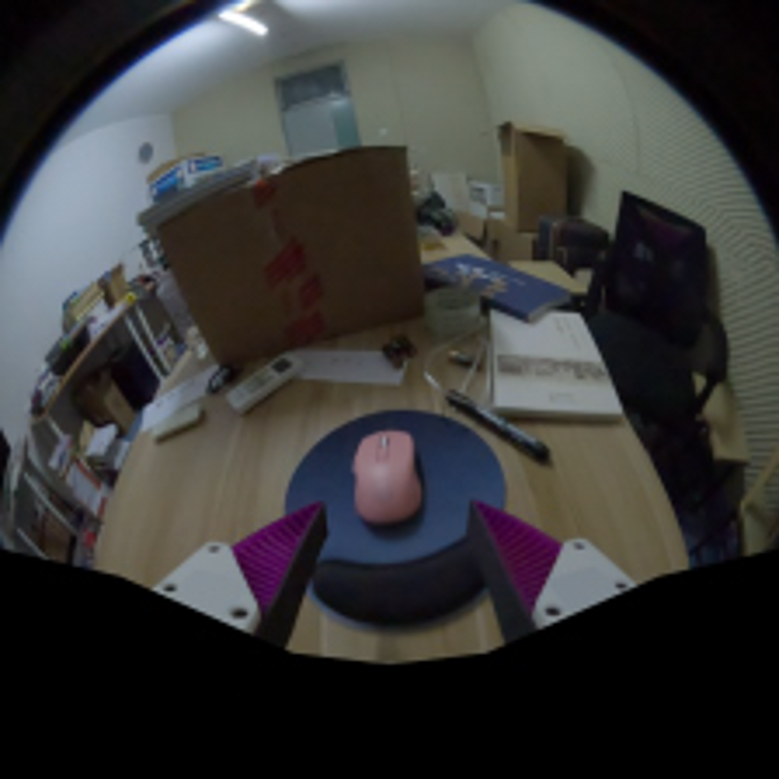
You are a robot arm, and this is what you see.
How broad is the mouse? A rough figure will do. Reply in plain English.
2in wide.
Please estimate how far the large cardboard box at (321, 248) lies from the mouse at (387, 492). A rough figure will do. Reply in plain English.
About 14in, straight-line.
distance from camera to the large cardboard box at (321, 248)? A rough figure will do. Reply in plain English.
Close to 17in.
